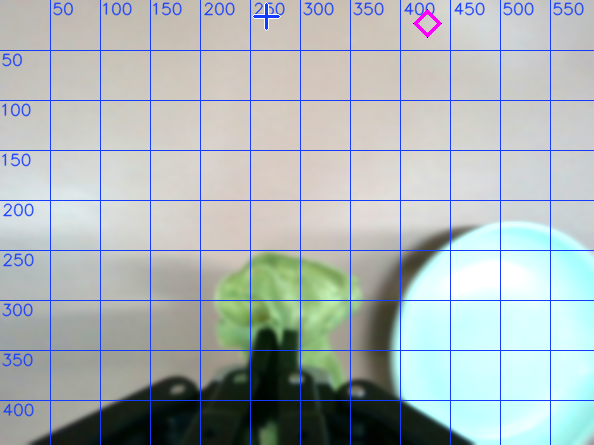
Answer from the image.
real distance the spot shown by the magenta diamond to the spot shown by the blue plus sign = 0.14 m
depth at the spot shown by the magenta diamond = 0.30 m
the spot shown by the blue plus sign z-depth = 0.28 m
